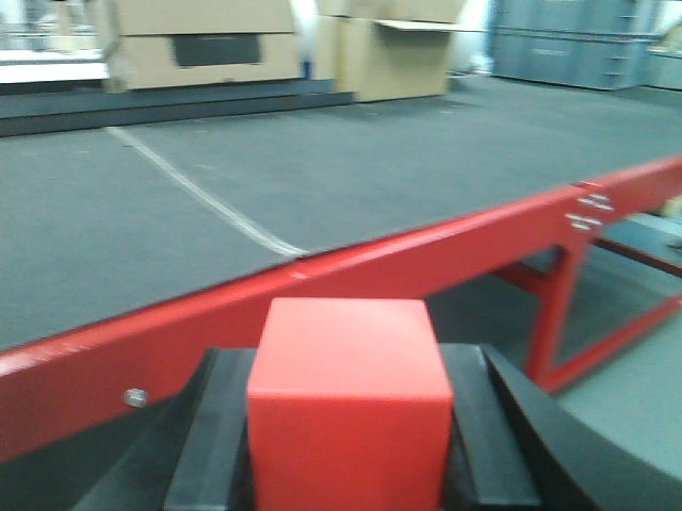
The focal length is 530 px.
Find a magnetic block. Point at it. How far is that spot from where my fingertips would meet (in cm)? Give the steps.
Where the fingertips would meet: pixel (341, 367), depth ≈ 12.0 cm
Magnetic block: pixel (350, 398), depth ≈ 8.4 cm
Forward = object depth − fingertip depth = 8.4 − 12.0 = -3.6 cm
Right of the fingertips ≈ 0.1 cm
Down from the fingertips ≈ -0.4 cm
Distance = √(forward² + right² + down²) = √((-3.6)² + 0.1² + (-0.4)²) = 3.6 cm
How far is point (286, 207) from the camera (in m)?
0.85
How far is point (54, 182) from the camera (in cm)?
92.9
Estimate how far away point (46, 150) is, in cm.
109.5
